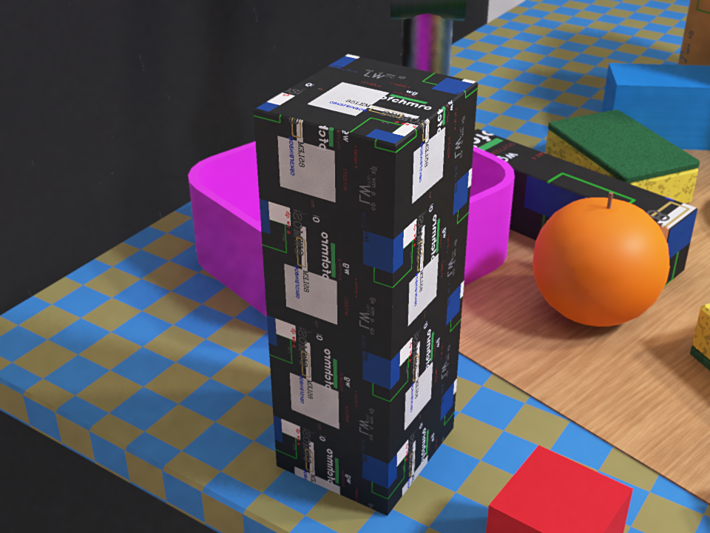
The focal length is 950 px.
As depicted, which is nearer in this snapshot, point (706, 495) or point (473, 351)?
point (706, 495)

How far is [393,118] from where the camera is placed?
1.233 ft

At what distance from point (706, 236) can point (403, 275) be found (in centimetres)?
37.0

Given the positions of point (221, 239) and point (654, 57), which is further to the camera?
point (654, 57)

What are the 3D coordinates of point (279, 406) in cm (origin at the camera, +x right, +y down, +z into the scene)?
(-3.7, 6.9, 46.8)

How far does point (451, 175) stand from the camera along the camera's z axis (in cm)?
41.2

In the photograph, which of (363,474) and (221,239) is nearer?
(363,474)

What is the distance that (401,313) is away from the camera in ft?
1.337

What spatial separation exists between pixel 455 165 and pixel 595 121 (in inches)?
15.34

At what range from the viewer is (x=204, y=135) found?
94.1cm

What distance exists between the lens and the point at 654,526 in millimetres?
459

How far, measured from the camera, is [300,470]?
0.483 meters

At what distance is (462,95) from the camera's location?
1.305ft

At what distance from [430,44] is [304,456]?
397 millimetres

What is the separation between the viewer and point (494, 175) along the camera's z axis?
2.139ft

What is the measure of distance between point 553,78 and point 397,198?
618mm

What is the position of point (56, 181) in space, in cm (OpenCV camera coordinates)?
(-25.0, -7.1, 79.7)
